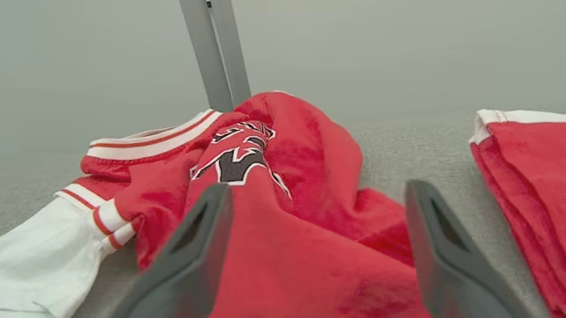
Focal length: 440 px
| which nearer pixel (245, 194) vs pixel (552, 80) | Pixel (245, 194) |
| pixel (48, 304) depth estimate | 243 millimeters |
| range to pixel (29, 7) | 702 millimeters |
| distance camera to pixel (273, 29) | 675 millimeters |
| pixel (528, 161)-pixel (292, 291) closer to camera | Pixel (292, 291) |
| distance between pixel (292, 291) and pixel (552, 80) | 671 millimeters |
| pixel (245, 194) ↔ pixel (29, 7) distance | 667 millimeters |
